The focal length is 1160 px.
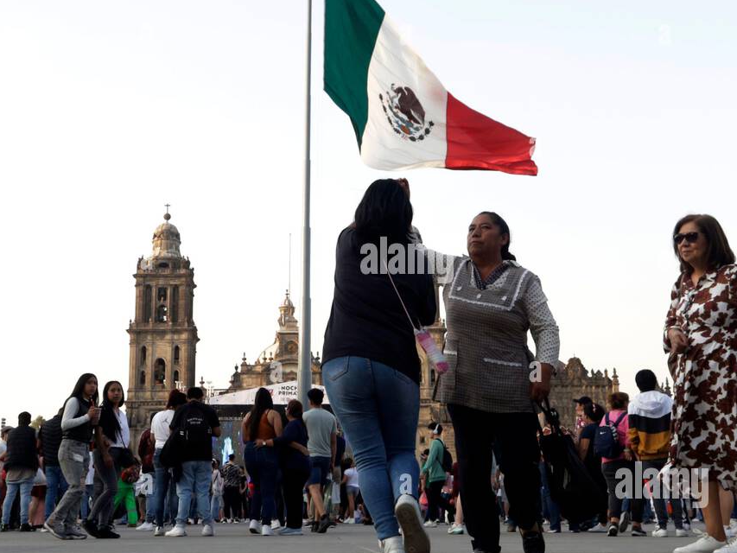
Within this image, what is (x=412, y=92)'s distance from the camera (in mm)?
15403

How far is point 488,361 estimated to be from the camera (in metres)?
6.11

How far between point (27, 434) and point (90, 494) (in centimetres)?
479

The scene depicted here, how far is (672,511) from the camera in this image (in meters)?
14.7

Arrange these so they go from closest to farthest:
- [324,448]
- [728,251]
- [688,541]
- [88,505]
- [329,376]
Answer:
[329,376] < [728,251] < [688,541] < [324,448] < [88,505]

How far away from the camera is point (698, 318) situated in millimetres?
6702

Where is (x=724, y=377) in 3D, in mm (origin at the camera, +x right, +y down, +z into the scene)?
(2050, 579, 6597)

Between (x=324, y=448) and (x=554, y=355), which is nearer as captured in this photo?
(x=554, y=355)

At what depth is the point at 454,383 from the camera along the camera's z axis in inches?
240

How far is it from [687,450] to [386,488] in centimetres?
198

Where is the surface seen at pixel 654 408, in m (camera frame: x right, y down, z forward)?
(3.04, 1.40, 12.18)

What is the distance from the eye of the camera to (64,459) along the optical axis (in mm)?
11972

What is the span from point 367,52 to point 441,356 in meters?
10.2

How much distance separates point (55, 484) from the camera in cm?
1509

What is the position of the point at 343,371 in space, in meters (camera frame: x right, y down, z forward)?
(-0.12, 0.46, 5.67)

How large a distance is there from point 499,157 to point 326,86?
98.9 inches

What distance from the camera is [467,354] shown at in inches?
242

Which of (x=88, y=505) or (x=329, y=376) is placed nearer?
(x=329, y=376)

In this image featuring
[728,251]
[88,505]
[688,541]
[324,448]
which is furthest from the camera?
[88,505]

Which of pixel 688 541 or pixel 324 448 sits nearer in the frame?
pixel 688 541

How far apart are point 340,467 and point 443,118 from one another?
8.60m

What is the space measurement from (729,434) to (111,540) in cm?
721

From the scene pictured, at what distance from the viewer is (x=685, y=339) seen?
6659mm
